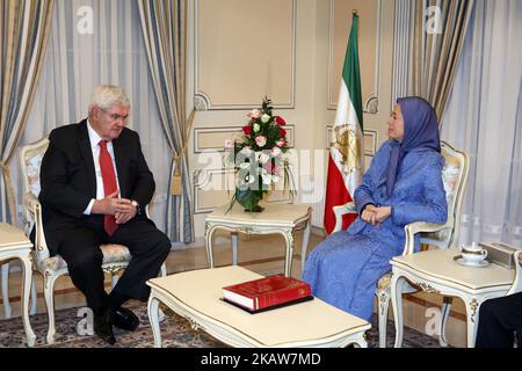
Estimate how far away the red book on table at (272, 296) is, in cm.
269.1
